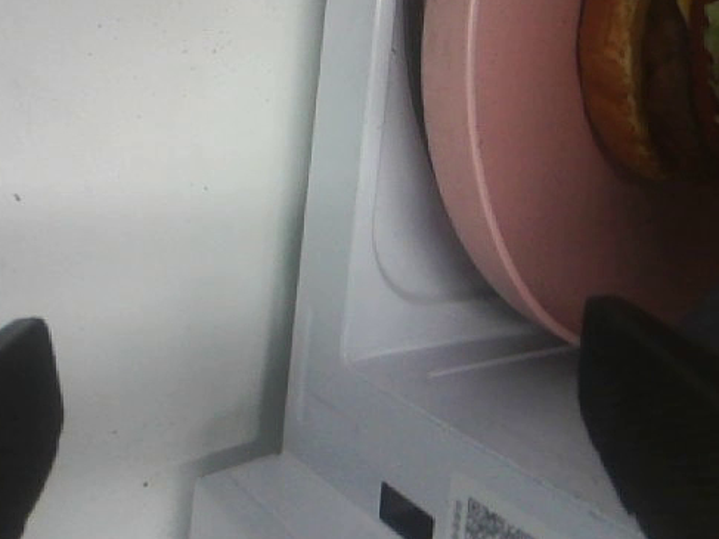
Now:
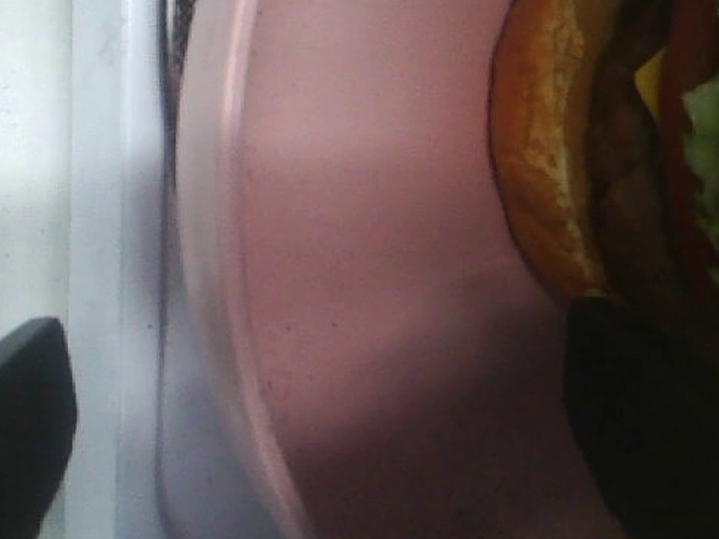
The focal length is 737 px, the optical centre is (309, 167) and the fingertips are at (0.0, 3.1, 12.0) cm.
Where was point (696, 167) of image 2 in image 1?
[709, 48]
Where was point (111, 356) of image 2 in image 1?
[355, 144]
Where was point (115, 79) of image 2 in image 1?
out of view
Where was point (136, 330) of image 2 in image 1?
[373, 127]
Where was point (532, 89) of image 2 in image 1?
[611, 9]
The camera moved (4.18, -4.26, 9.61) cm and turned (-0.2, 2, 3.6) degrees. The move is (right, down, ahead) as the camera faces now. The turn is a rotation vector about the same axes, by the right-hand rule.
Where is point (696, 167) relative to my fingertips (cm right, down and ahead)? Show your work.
In image 1: (709, 48)
Lens distortion: small
Corrected for the turn = (709, 48) rotated by (0.2, -2, -3.6) degrees = (668, 24)
Parallax in y = 24 - 167 = -143 px
Pixels from centre = 24 - 167 = -143 px
Depth = (focal length * move down - pixels from centre * move ahead) / parallax = (737 * (-4.26) - (-143) * 9.61) / (-143) = (-3139.62 - (-1374.23)) / (-143) = -1765.39 / (-143) = 12.3 cm
Right of the camera = (x - centre x) * depth / focal length = (696 - 309) * 12.3 / 737 = 6.5 cm
Down from the camera = (y - centre y) * depth / focal length = (167 - 167) * 12.3 / 737 = 0.0 cm
From the fingertips = (right, down, depth) - fingertips = (6.5, 0.0, 12.3) - (0.0, 3.1, 12.0) = (6.5, -3.1, 0.3) cm
Between the fingers? no
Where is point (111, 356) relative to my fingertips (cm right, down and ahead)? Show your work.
In image 1: (355, 144)
Lens distortion: small
Corrected for the turn = (355, 144) rotated by (0.2, -2, -3.6) degrees = (328, 139)
Parallax in x = 328 - 111 = 217 px
Pixels from centre = 328 - 309 = 19 px
Depth = (focal length * move right - pixels from centre * move ahead) / parallax = (737 * 4.18 - 19 * 9.61) / 217 = (3080.66 - 182.59) / 217 = 2898.07 / 217 = 13.4 cm
Right of the camera = (x - centre x) * depth / focal length = (111 - 309) * 13.4 / 737 = -3.6 cm
Down from the camera = (y - centre y) * depth / focal length = (356 - 167) * 13.4 / 737 = 3.4 cm
From the fingertips = (right, down, depth) - fingertips = (-3.6, 3.4, 13.4) - (0.0, 3.1, 12.0) = (-3.6, 0.3, 1.4) cm
Between the fingers? maybe
